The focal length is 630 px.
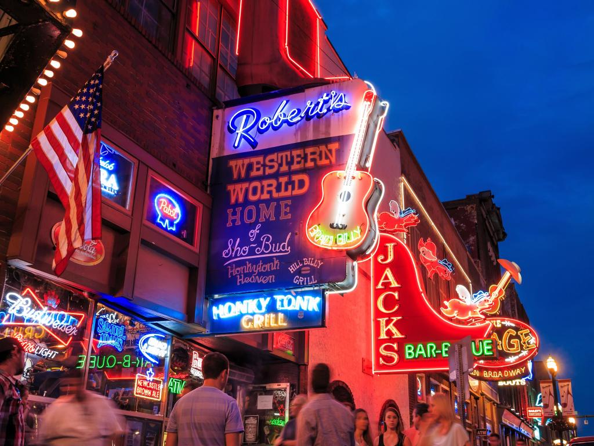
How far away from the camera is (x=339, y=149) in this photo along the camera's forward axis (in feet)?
34.2

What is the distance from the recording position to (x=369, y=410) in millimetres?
15766

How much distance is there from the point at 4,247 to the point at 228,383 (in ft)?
19.4

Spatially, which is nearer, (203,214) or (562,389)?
(203,214)

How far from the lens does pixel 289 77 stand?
12.8m

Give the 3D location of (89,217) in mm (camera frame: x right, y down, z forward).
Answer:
(-2347, -62, 7160)

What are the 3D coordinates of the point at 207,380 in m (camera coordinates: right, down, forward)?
(-0.74, 1.31, 5.29)

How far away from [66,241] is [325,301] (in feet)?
13.1

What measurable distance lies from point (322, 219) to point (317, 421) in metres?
4.82

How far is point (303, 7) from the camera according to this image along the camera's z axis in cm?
1474

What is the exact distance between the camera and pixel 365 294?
16.3m

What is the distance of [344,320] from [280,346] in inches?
124

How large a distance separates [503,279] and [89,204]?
1607 centimetres

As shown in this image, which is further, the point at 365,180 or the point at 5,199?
the point at 365,180

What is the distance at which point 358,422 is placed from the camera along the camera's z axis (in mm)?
8062

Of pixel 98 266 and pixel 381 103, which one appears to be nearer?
pixel 98 266

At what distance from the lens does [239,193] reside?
1073 cm

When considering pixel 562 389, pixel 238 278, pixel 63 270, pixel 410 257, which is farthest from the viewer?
pixel 562 389

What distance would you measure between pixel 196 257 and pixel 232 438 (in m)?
5.55

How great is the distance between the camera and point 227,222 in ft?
34.9

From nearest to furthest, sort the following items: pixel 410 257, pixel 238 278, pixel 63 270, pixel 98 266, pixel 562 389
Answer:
pixel 63 270
pixel 98 266
pixel 238 278
pixel 410 257
pixel 562 389

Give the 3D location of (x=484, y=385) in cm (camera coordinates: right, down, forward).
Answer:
(860, 745, 2916)

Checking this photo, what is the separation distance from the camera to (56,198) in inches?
316
